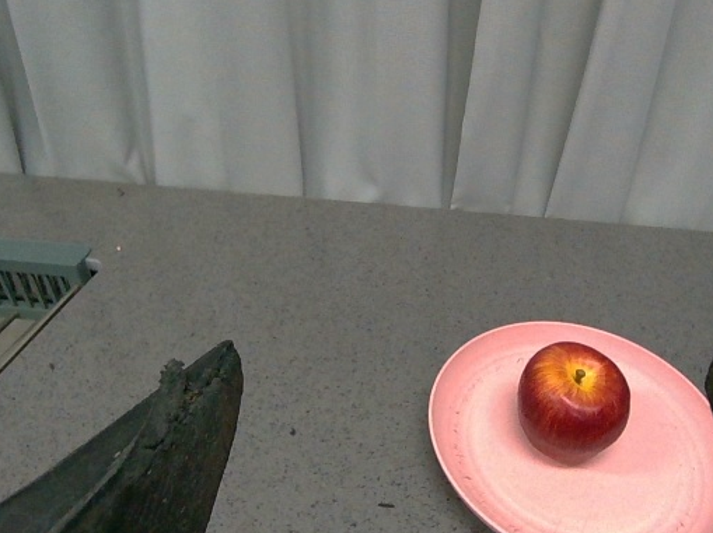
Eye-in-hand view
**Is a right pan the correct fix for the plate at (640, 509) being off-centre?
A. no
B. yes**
B

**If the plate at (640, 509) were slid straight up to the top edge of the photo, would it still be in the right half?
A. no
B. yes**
B

